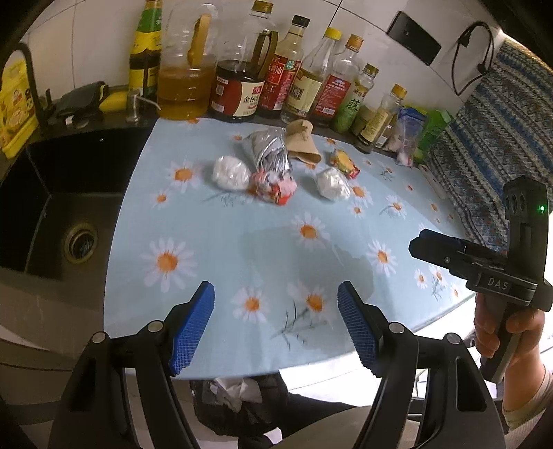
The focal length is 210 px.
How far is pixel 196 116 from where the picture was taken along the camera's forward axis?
362mm

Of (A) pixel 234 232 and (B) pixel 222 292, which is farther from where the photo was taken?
(A) pixel 234 232

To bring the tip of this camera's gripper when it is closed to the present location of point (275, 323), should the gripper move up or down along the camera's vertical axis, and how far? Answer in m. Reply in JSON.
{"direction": "down", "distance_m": 0.065}

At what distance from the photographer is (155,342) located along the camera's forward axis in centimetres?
6.2

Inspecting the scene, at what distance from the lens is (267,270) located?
245 millimetres

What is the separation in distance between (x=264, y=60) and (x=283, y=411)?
77.6 centimetres

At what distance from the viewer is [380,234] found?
1.116ft

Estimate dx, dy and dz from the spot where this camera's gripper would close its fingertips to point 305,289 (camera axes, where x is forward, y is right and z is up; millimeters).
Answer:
(115, 33, -35)

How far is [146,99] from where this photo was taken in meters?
0.277

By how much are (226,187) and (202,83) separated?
0.768ft

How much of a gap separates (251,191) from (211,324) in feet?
0.613

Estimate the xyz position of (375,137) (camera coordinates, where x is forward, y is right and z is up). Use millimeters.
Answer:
(440, 235, 223)

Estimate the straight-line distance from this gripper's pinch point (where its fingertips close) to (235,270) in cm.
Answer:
11.3

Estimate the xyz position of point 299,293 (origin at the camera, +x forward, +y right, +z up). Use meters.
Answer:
(0.241, 0.025, -0.073)

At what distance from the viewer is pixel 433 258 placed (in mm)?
147

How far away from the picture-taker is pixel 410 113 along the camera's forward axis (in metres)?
0.452

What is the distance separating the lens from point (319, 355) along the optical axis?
0.680 ft

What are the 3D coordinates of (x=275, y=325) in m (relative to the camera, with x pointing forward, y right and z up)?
(0.213, -0.003, -0.102)

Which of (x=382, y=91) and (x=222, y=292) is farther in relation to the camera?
(x=382, y=91)

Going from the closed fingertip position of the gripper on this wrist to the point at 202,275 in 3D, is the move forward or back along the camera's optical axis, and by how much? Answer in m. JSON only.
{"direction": "forward", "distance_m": 0.087}

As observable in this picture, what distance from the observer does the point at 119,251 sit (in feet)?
0.640

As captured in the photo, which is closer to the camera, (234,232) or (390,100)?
(234,232)

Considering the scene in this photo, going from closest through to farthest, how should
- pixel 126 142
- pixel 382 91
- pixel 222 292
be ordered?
pixel 222 292
pixel 126 142
pixel 382 91

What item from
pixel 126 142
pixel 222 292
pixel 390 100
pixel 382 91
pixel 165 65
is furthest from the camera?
pixel 382 91

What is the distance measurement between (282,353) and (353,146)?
1.578ft

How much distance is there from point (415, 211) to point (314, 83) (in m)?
0.360

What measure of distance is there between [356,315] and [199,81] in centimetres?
42.4
